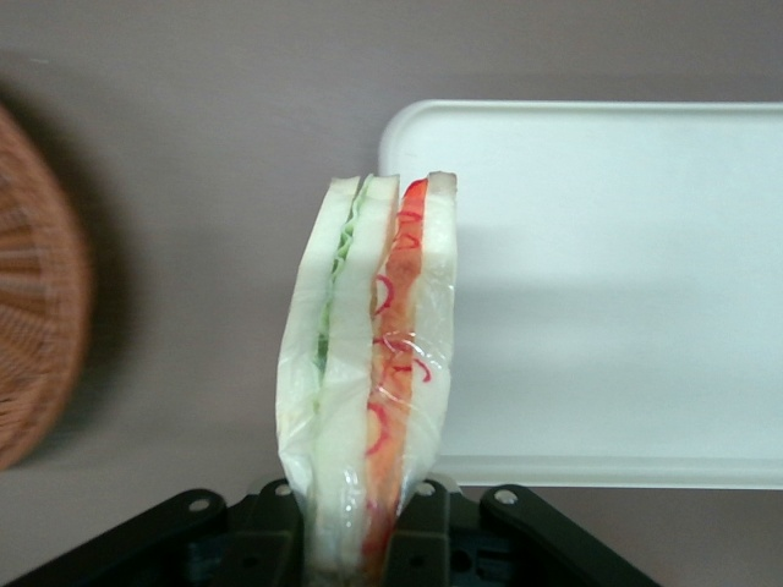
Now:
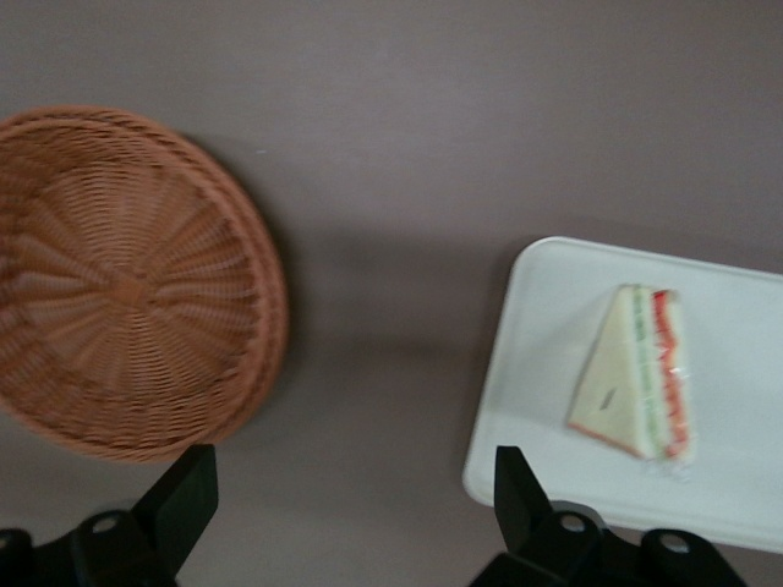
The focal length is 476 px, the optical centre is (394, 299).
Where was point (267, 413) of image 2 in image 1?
[120, 409]
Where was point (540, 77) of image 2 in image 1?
out of view
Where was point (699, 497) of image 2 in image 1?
[699, 434]
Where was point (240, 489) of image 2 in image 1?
[107, 518]
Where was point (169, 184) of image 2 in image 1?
out of view
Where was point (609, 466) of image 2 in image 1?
[573, 411]
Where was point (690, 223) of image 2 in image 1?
[606, 61]
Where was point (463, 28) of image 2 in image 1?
out of view
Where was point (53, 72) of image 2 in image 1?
out of view
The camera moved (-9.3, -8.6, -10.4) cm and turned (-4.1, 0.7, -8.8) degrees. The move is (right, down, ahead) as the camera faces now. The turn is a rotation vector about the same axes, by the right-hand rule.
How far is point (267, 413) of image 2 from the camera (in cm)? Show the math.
In image 1: (120, 409)
Lens distortion: small
Without the rotation = (120, 409) rotated by (4.1, -0.7, 8.8) degrees = (104, 331)
Shift in x = 104 - 267 = -163 px
Pixels from centre = 104 - 394 = -290 px
Depth = (focal length * move right - pixels from centre * move ahead) / shift = (476 * (-9.3) - (-290) * (-10.4)) / (-163) = (-4426.8 - 3016) / (-163) = -7442.8 / (-163) = 45.7 cm
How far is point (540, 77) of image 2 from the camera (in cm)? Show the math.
In image 1: out of view, so can't triangulate
Estimated depth: about 37.0 cm
